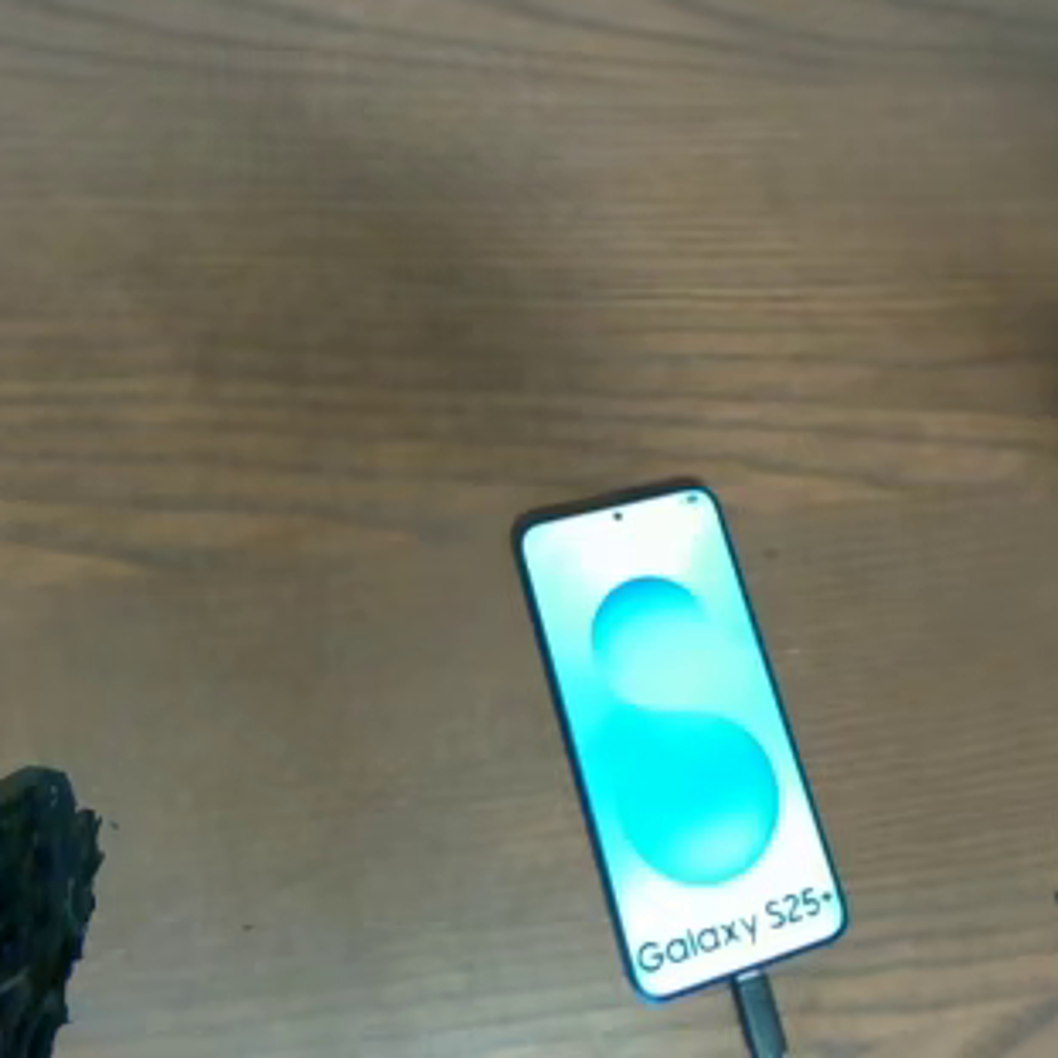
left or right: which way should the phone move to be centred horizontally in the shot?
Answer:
left
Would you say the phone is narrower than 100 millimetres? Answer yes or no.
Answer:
Yes.
